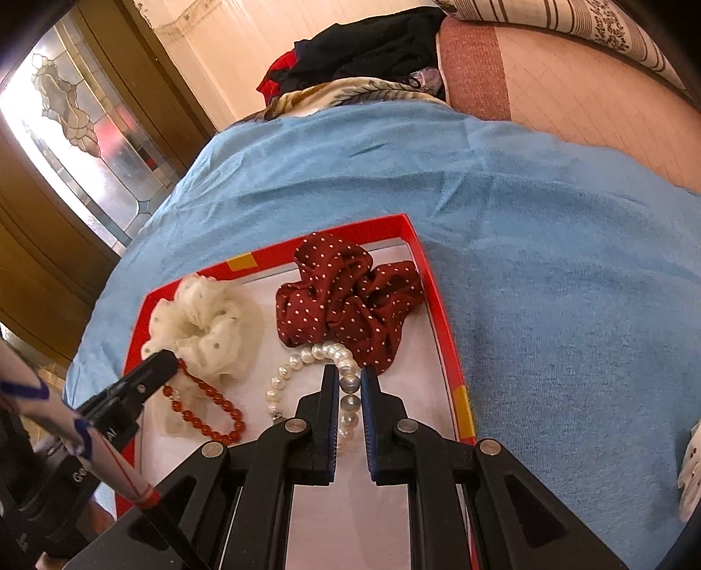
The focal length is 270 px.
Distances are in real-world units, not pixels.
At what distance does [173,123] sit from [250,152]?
0.653 meters

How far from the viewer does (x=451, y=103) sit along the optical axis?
1.104ft

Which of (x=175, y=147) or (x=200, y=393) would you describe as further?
(x=175, y=147)

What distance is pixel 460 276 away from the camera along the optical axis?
0.175 m

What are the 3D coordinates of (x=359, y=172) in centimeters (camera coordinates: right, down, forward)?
(1.4, -14.4, 27.1)

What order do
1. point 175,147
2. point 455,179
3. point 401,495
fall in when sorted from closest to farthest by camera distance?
point 401,495 < point 455,179 < point 175,147

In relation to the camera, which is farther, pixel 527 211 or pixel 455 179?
pixel 455 179

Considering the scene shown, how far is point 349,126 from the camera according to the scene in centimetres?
33.5

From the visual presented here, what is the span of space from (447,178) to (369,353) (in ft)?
0.564

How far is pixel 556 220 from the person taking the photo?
0.165m

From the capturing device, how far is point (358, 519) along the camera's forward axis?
4.32 inches

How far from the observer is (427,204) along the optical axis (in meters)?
0.216

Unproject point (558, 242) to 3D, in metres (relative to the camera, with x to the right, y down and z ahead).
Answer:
(0.163, -0.047, 0.156)

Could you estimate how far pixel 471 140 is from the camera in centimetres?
25.9

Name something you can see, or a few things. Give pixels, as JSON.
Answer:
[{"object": "pearl bracelet", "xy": [349, 395]}]

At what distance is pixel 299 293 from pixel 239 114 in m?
1.077

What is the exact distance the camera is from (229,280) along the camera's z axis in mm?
220

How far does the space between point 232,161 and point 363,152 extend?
0.837ft
